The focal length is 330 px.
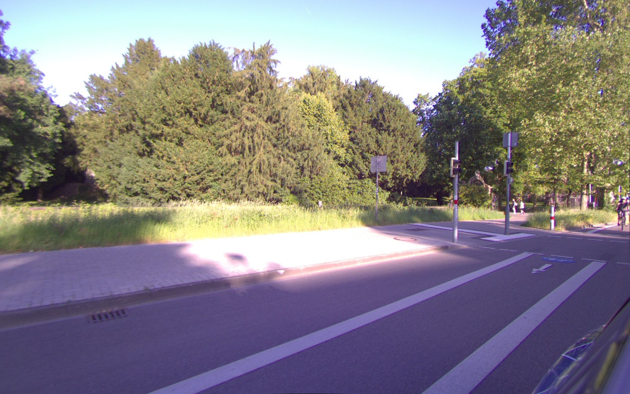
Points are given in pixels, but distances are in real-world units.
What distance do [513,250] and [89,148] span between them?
40.2m

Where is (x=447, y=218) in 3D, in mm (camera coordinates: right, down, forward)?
(8502, 1504, 20318)

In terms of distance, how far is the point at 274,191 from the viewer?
3304 cm

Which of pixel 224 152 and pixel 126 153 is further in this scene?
pixel 126 153

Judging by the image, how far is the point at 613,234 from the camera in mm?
14145

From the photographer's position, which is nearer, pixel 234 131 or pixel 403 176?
pixel 234 131

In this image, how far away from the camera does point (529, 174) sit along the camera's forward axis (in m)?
70.8

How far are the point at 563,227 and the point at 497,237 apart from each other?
6.94m

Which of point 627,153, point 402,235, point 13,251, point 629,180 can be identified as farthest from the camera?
point 629,180

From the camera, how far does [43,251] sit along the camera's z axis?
762 cm

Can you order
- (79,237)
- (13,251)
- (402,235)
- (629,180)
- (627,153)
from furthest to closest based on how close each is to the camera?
(629,180)
(627,153)
(402,235)
(79,237)
(13,251)

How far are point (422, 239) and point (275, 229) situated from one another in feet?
17.0

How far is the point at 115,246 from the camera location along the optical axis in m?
8.52

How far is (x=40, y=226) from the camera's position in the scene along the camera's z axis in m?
8.09

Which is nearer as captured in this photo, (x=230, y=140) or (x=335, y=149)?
(x=230, y=140)

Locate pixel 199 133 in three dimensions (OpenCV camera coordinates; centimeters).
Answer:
(-1006, -518, 2929)

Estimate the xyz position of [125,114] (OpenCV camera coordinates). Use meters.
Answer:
(-21.80, -8.86, 38.22)

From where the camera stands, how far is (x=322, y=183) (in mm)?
30461

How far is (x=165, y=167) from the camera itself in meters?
25.9

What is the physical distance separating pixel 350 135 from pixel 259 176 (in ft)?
45.4

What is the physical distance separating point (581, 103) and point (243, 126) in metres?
30.6

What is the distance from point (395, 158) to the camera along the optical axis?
35088 mm

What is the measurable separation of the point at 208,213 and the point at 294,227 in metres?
3.27
